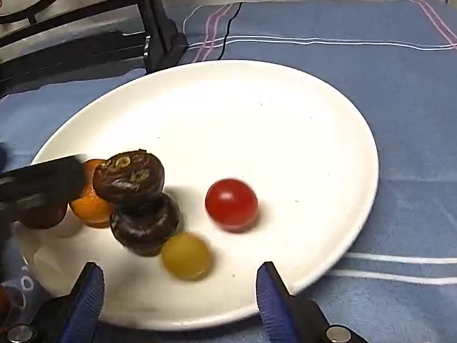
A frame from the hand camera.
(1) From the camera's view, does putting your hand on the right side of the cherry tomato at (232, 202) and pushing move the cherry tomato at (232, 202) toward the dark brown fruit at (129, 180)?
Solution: yes
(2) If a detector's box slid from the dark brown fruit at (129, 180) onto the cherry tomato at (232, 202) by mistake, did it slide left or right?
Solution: right
